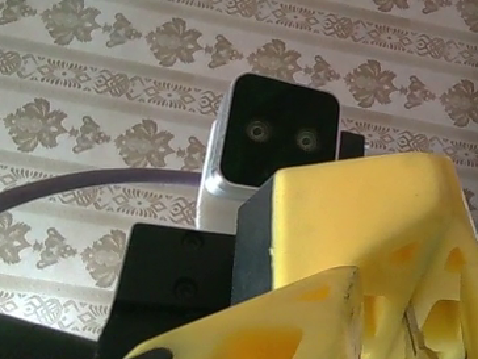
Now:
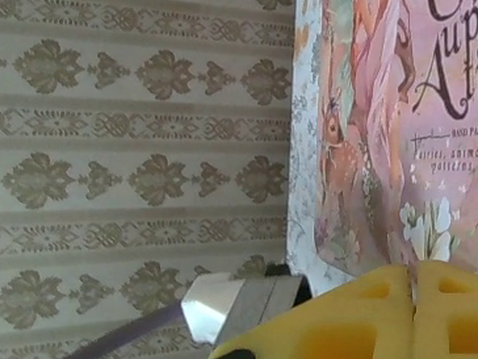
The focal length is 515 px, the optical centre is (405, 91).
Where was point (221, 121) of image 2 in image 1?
[416, 136]
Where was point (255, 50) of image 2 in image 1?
[457, 70]
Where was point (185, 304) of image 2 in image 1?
moved
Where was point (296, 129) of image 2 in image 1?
out of view
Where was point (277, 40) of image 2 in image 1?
out of view
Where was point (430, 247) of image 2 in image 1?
out of view
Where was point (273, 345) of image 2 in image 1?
on the gripper
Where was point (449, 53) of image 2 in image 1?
out of view
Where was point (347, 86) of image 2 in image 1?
out of view
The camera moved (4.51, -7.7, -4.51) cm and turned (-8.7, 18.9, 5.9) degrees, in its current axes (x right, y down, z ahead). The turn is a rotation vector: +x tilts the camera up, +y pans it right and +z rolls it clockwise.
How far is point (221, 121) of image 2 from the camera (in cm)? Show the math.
Same point in image 1: (416, 136)
Lens distortion: small
Corrected for the turn = (416, 136) rotated by (8.7, -18.9, -5.9) degrees = (242, 65)
Parallax in y = 65 - 121 = -56 px
Pixels from centre = 65 - 91 = -26 px
Depth = (focal length * move down - pixels from centre * move ahead) / parallax = (515 * (-7.7) - (-26) * (-4.51)) / (-56) = (-3965.5 - 117.26) / (-56) = -4082.76 / (-56) = 72.9 cm
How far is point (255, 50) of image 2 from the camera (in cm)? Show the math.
Same point in image 1: (457, 70)
Lens distortion: small
Corrected for the turn = (457, 70) rotated by (8.7, -18.9, -5.9) degrees = (277, -8)
Parallax in y = -8 - 50 = -58 px
Pixels from centre = -8 - 91 = -99 px
Depth = (focal length * move down - pixels from centre * move ahead) / parallax = (515 * (-7.7) - (-99) * (-4.51)) / (-58) = (-3965.5 - 446.49) / (-58) = -4411.99 / (-58) = 76.1 cm
